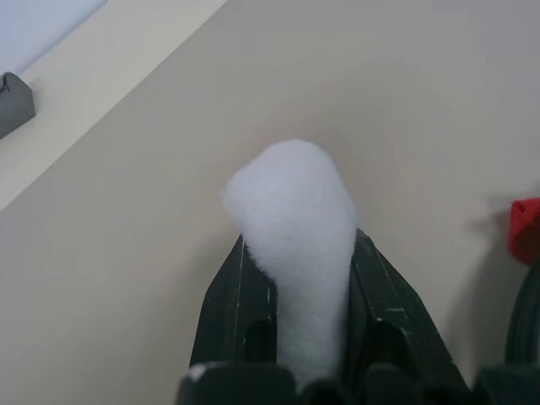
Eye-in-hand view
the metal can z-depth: metal can not visible
